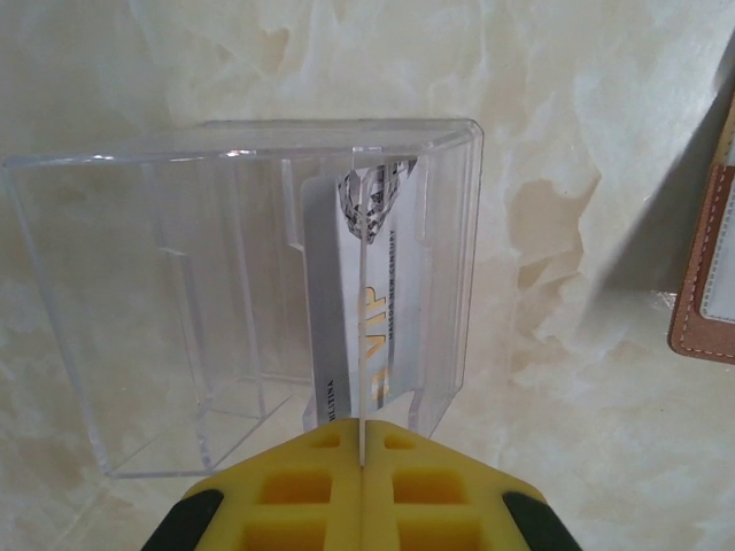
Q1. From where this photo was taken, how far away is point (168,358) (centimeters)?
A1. 20.3 centimeters.

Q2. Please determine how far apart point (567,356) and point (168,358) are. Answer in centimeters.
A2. 17.0 centimeters.

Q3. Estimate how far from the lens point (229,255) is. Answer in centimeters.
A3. 17.7 centimeters.

